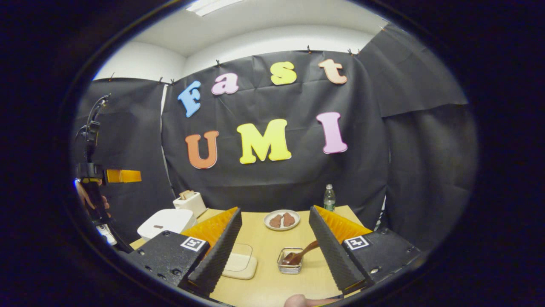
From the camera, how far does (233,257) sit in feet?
1.268

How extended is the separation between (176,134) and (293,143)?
91.8cm

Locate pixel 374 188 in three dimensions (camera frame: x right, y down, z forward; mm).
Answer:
(751, 269, 781)

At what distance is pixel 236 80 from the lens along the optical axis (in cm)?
93.2

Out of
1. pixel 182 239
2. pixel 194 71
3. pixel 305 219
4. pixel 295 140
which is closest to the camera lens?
pixel 182 239

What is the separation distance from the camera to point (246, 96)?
931mm

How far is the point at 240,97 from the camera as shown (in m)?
0.935

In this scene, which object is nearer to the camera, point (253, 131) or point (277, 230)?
point (277, 230)

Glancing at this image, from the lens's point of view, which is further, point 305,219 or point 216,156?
point 216,156

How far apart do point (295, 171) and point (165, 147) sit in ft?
3.467

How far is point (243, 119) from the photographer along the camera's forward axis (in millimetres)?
935

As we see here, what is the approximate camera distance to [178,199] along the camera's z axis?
0.706m

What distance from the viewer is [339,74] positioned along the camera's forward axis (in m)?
0.839

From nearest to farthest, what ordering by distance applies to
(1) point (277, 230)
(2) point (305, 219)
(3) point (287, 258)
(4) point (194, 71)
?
(3) point (287, 258), (1) point (277, 230), (2) point (305, 219), (4) point (194, 71)

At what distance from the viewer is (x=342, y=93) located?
825mm

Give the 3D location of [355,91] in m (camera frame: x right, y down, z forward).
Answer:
(0.636, -0.563, 0.803)

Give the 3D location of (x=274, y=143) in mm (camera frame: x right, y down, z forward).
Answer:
(12, -98, 910)

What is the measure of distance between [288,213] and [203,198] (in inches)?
26.97

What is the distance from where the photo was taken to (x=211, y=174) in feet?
3.124

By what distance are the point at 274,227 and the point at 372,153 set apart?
0.837 metres

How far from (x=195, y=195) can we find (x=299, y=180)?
0.707m

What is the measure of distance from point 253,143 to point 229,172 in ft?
0.935

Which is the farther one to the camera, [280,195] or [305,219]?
[280,195]
